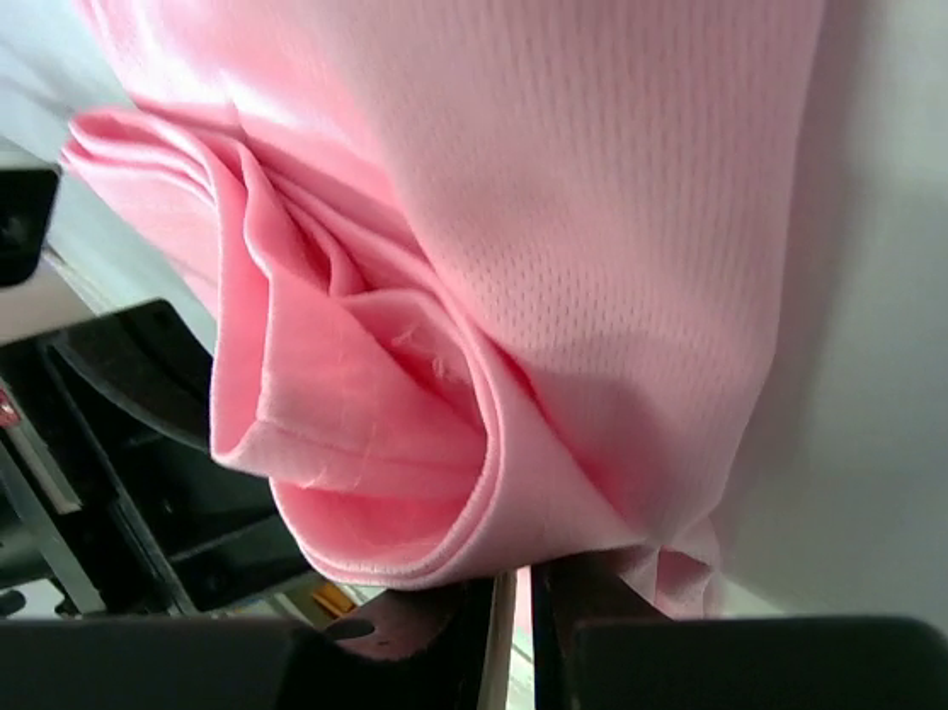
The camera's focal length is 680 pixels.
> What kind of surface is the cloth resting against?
It is against a plain, pale grey or white surface.
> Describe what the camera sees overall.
Pink fabric with a folded, curled hem fills much of the view, and part of it has a fine mesh texture. Dark gripper jaws are at the bottom edge, close to the cloth. A pale surface lies on the right, and black equipment is visible on the left.
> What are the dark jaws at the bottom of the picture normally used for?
Gripping and holding things
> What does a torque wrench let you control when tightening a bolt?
How much turning force is applied
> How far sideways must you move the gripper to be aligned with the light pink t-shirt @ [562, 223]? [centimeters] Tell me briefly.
0.7 centimetres right or so.
